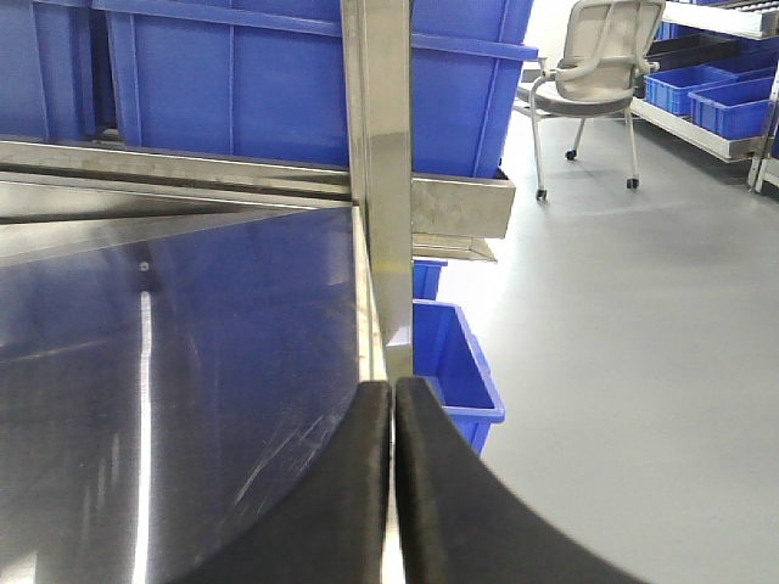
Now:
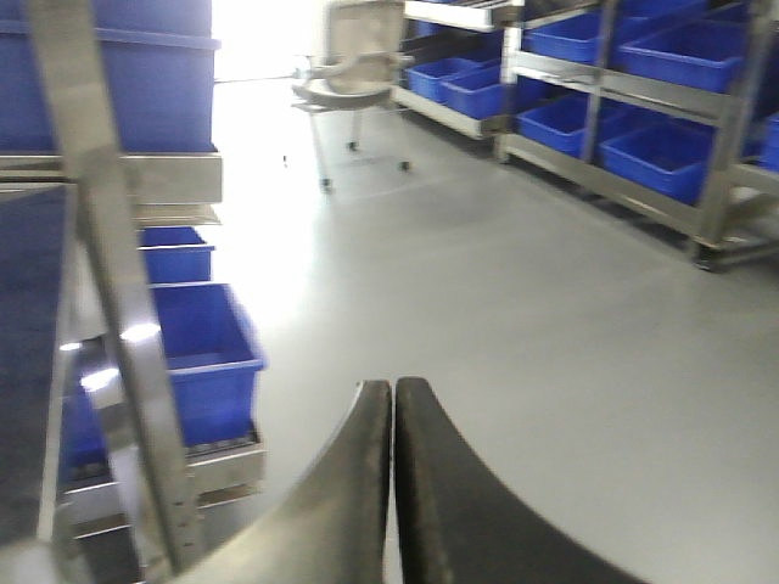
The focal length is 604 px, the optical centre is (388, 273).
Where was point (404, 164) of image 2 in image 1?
[632, 182]
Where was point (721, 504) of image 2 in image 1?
out of view
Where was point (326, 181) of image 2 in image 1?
[542, 193]
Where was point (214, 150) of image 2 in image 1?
[503, 176]
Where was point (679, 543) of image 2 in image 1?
out of view
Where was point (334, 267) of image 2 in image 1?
[547, 291]
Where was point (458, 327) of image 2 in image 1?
[699, 390]
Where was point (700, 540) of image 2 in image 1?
out of view
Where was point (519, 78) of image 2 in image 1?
out of view
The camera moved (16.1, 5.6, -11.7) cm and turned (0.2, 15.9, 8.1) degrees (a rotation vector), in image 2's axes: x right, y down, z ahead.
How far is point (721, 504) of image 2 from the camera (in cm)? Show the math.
In image 1: out of view, so can't triangulate
Depth by eye ~ 125.8 cm
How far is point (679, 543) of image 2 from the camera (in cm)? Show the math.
In image 1: out of view, so can't triangulate
Depth by eye ~ 117.9 cm
